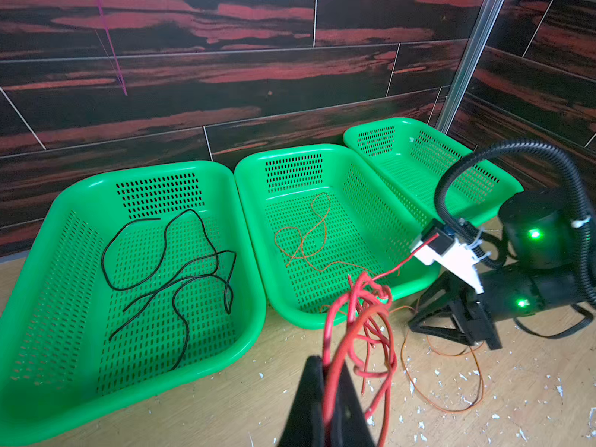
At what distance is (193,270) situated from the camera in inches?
17.83

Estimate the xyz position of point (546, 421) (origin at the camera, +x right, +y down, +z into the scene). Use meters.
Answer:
(0.334, 0.249, 0.298)

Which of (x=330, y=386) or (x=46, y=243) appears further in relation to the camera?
(x=46, y=243)

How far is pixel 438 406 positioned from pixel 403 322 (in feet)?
0.37

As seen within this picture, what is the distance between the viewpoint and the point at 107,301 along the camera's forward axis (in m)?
0.42

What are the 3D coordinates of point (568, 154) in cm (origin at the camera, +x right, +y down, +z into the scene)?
(64.8, -15.7, 53.5)

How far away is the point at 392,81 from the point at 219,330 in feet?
2.11

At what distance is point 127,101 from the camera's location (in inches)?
16.87

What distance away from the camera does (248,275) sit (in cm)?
34.2

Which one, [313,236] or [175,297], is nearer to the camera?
[175,297]

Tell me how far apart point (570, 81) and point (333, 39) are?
21.22 inches

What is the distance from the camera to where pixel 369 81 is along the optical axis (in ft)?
1.93

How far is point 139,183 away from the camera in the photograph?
494 millimetres

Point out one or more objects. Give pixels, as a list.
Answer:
- black cable (164,251)
- red cable (357,309)
- orange cable (303,239)

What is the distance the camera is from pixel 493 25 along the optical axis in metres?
0.61

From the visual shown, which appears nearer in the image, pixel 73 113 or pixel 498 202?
pixel 73 113

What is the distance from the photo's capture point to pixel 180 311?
1.319ft

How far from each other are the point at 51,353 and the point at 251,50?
0.49 meters
